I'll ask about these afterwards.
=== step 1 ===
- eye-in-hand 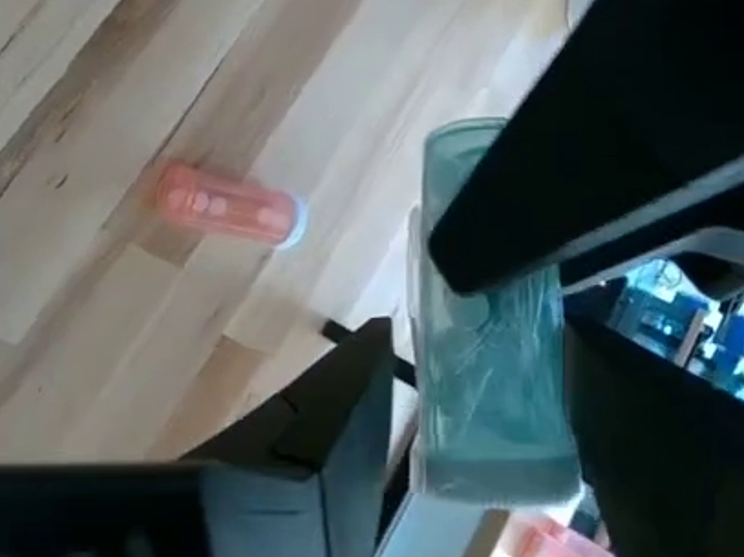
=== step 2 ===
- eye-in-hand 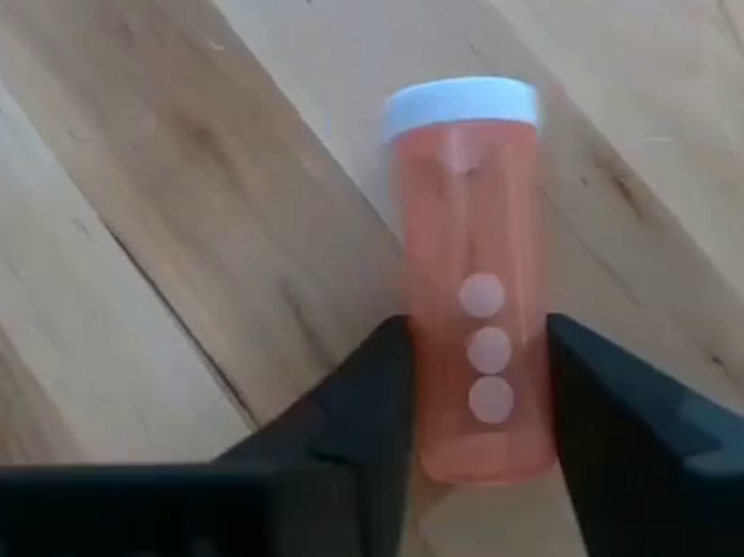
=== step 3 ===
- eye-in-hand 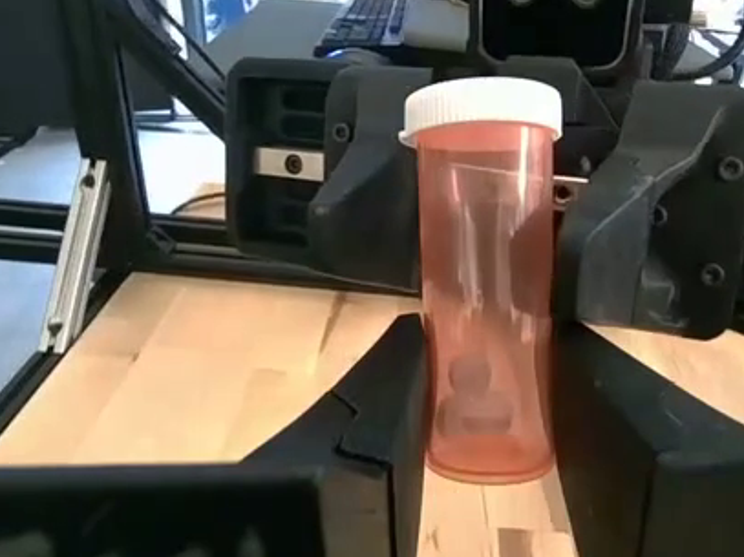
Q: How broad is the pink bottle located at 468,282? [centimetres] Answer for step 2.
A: 2.3 cm
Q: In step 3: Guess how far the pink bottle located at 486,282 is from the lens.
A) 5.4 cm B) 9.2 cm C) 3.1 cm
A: B) 9.2 cm
